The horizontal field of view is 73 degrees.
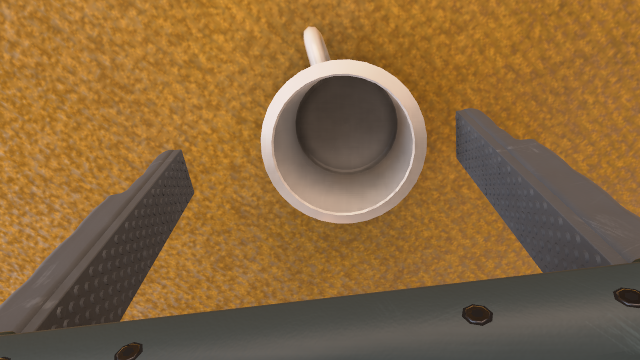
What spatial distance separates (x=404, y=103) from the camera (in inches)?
7.20

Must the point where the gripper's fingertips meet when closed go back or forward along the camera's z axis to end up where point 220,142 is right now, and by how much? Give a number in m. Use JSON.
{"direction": "forward", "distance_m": 0.067}

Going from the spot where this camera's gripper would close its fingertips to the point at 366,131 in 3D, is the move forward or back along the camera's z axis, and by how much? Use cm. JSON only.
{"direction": "forward", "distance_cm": 5.6}

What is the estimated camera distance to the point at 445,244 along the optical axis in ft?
1.00

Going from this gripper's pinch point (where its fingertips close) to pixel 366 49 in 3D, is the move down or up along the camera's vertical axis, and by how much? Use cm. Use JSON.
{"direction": "up", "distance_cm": 6.2}

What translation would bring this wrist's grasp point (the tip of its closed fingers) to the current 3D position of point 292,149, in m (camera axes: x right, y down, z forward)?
(-0.015, -0.004, 0.036)

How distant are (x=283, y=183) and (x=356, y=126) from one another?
86 mm

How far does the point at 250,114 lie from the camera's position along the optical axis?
0.27m

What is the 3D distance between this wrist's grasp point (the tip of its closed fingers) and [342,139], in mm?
61

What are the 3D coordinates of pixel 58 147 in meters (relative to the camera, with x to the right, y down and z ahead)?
(-0.167, -0.021, 0.277)

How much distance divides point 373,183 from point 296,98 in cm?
6.2

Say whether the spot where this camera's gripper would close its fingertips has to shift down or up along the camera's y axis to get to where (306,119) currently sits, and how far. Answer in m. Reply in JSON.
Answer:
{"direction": "up", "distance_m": 0.024}

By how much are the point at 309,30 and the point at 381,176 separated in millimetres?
86

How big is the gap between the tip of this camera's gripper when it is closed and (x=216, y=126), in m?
0.09

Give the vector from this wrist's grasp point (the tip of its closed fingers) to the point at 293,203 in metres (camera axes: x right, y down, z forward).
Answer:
(-0.012, 0.024, -0.007)

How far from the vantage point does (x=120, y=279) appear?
13.9 centimetres

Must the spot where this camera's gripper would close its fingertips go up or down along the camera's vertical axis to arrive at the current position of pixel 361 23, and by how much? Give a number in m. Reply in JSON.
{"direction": "up", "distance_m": 0.075}

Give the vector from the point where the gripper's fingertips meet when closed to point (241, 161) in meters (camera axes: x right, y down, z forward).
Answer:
(-0.050, 0.001, 0.072)

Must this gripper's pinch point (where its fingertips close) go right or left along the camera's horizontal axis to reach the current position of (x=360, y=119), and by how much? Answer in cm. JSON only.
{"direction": "right", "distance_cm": 2.5}

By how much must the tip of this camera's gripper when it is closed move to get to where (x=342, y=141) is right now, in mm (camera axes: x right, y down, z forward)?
(14, -11, 59)
